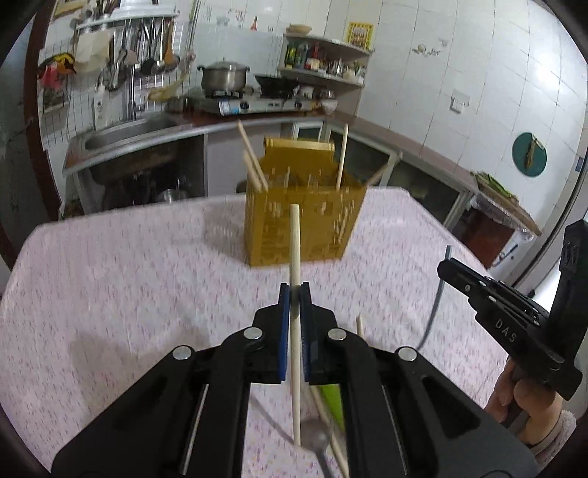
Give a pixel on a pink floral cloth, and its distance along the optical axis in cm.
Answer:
(129, 287), 24.7 cm

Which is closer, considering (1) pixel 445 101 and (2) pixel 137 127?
(2) pixel 137 127

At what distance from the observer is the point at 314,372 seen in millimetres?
65

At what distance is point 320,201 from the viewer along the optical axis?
0.28m

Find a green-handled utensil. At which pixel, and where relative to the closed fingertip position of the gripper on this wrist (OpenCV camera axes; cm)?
(333, 401), offset (4.2, 14.1, 5.9)

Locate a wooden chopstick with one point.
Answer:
(295, 243)

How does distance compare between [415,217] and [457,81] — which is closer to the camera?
[415,217]

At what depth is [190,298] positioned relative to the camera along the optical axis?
26.4 centimetres

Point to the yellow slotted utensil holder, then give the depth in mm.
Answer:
(305, 221), 297 mm

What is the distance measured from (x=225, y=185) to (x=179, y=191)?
0.856ft

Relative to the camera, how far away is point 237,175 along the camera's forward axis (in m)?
1.22

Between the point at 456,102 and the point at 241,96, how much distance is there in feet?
5.10

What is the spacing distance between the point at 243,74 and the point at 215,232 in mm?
1035

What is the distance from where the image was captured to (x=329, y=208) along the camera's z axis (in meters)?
0.29

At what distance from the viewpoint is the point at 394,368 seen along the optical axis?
6.2cm

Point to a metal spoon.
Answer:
(316, 438)

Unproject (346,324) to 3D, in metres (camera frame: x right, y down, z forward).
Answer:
(0.069, 0.118, 0.276)

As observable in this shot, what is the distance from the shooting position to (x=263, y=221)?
278 mm

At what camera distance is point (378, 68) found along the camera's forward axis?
56.84 inches

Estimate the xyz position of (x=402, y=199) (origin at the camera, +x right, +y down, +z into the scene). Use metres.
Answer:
(0.309, -0.098, 0.590)

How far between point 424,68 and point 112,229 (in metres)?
2.08

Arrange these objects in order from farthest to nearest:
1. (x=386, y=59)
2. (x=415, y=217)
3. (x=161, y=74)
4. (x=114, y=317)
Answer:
(x=386, y=59) > (x=161, y=74) > (x=415, y=217) > (x=114, y=317)
